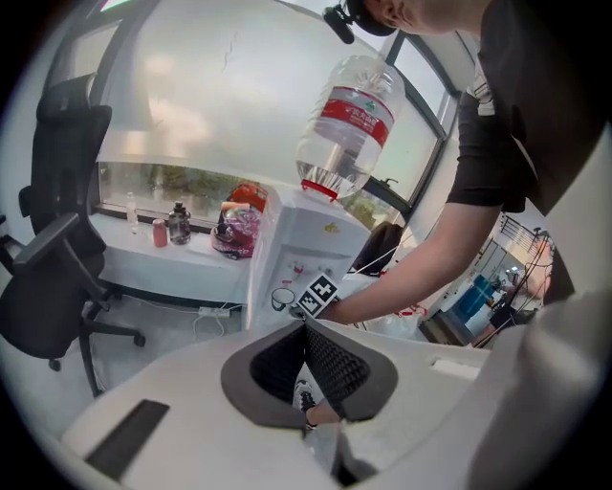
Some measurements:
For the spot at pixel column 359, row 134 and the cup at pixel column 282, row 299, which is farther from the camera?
the cup at pixel column 282, row 299

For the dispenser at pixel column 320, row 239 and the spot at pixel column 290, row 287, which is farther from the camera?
the spot at pixel column 290, row 287

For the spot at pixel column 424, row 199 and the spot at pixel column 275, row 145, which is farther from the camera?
the spot at pixel column 424, row 199

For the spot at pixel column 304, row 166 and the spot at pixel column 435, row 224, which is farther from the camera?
the spot at pixel column 435, row 224

